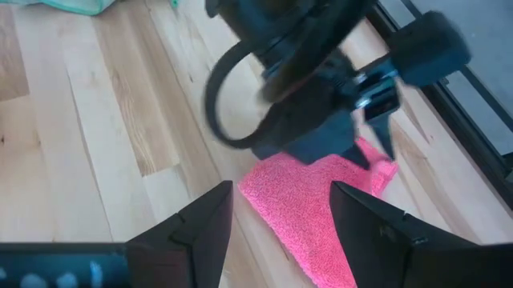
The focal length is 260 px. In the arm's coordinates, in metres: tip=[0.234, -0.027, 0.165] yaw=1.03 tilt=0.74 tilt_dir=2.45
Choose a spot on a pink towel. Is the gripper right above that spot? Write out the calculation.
Pink towel: pixel (284, 187)
Where the gripper would land: (244, 224)
Gap right in the picture ≈ 0.044 m
Gap up in the picture ≈ 0.042 m
Picture right, in the arm's axes = (cos(yaw), sin(yaw)) = (cos(1.03), sin(1.03)) = (0.515, 0.857)
Picture up, in the arm's axes = (-sin(yaw), cos(yaw)) = (-0.857, 0.515)
Move = gap right × picture right + gap up × picture up = 0.044 × (0.515, 0.857) + 0.042 × (-0.857, 0.515) = (-0.013, 0.059) m
New position = tip + move = (0.234, -0.027) + (-0.013, 0.059) = (0.221, 0.032) m
Length of the move = √((-0.013)² + 0.059²) = 0.060 m
Lined up (within 0.02 m)? 0.060 ≥ 0.02, so no
